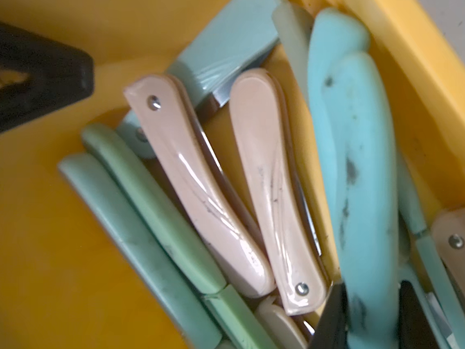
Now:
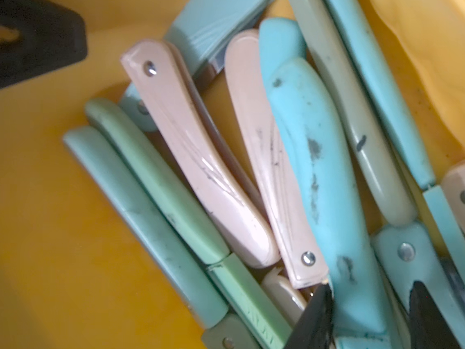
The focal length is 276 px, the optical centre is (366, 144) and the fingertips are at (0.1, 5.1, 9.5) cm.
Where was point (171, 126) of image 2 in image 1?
[172, 159]
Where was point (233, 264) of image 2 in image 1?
[230, 295]
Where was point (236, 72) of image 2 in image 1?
[242, 109]
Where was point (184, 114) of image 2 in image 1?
[186, 148]
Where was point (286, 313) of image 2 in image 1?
[279, 340]
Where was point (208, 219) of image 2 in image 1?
[206, 250]
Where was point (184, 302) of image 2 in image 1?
[178, 331]
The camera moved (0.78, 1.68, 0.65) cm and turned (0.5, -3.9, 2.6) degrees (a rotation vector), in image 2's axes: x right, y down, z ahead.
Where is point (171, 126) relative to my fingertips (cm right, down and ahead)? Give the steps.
Match in image 1: (172, 159)
Lens distortion: small
Without the rotation = (172, 159) rotated by (-0.5, 3.9, -2.6) degrees = (200, 169)
Parallax in y = 169 - 126 = 43 px
Pixels from centre = 169 - 144 = 25 px
Depth = (focal length · move down - pixels from centre · move ahead) / parallax = (276 · 1.68 - 25 · 0.65) / 43 = (463.68 - 16.25) / 43 = 447.43 / 43 = 10.4 cm
Right of the camera = (x - centre x) · depth / focal length = (171 - 366) · 10.4 / 276 = -7.3 cm
Down from the camera = (y - centre y) · depth / focal length = (126 - 144) · 10.4 / 276 = -0.7 cm
Offset = (right, down, depth) - fingertips = (-7.3, -0.7, 10.4) - (0.1, 5.1, 9.5) = (-7.4, -5.8, 0.9) cm
Would the fingertips close on that exact spot? no
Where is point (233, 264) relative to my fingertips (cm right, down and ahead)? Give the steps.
Match in image 1: (230, 295)
Lens distortion: small
Without the rotation = (230, 295) rotated by (-0.5, 3.9, -2.6) degrees = (259, 299)
Parallax in y = 299 - 264 = 35 px
Pixels from centre = 299 - 144 = 155 px
Depth = (focal length · move down - pixels from centre · move ahead) / parallax = (276 · 1.68 - 155 · 0.65) / 35 = (463.68 - 100.75) / 35 = 362.93 / 35 = 10.4 cm
Right of the camera ≈ -5.0 cm
Down from the camera ≈ 4.2 cm
Offset = (right, down, depth) - fingertips = (-5.0, 4.2, 10.4) - (0.1, 5.1, 9.5) = (-5.1, -0.9, 0.9) cm
Would the fingertips close on that exact spot? no
